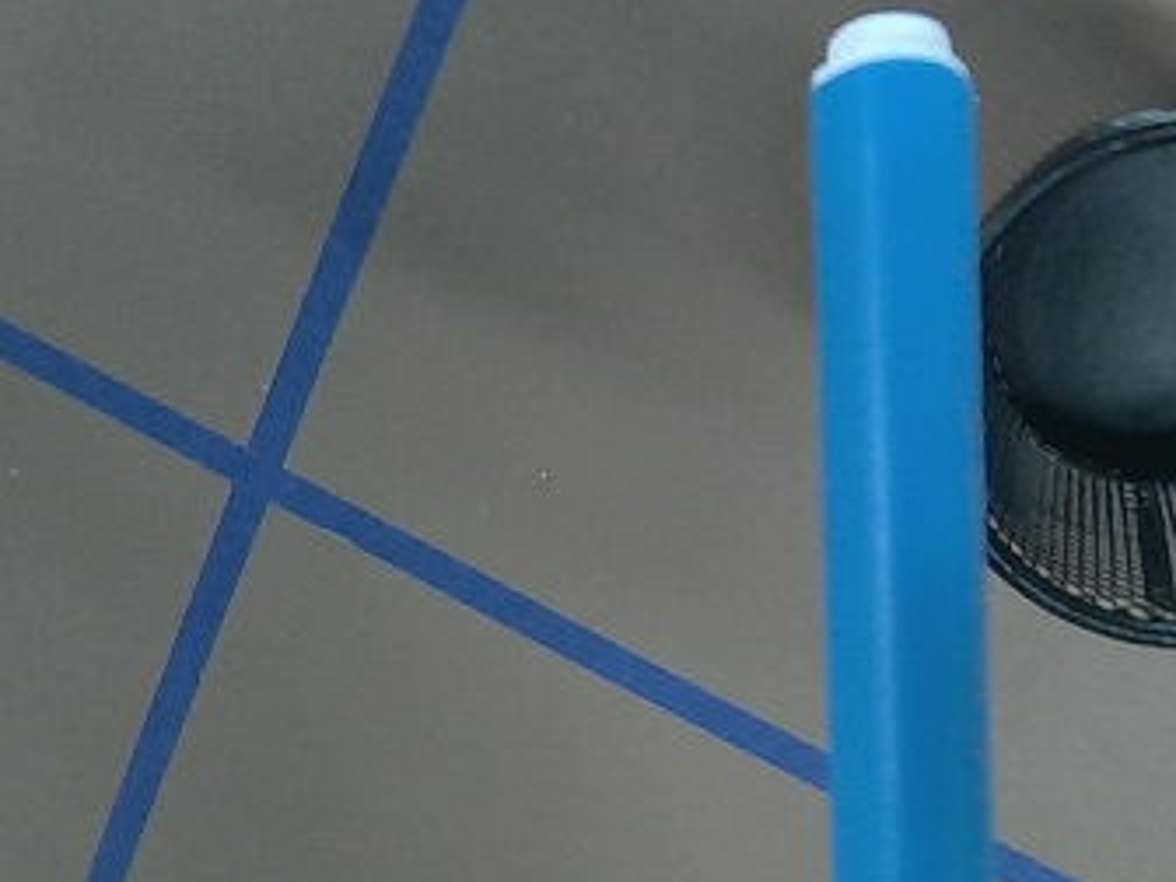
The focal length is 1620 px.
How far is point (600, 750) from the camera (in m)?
0.41
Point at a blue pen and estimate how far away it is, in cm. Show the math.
Location: (897, 106)
Endpoints: (831, 706), (985, 702)
Size in pixels = √((985 - 831)² + (706 - 702)²) = 154 px
Real size ≈ 1.4 cm
Distance = focal length × real size / size in pixels = 1620 × 1.4 / 154 = 14.7 cm
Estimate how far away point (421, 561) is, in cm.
40.6
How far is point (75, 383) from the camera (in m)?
0.41
